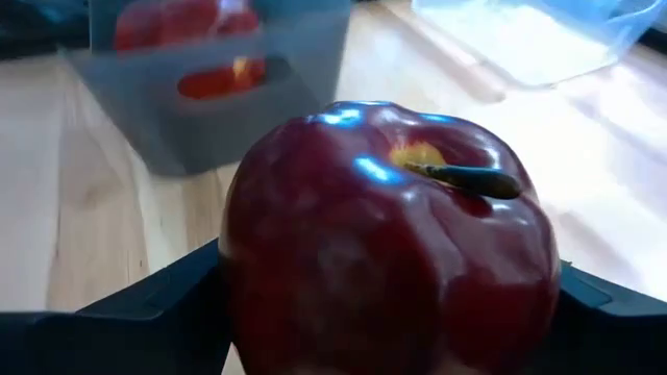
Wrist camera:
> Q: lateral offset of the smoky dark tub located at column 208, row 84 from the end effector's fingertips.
0.070 m left, more or less.
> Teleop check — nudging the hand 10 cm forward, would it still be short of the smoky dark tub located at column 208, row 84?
No.
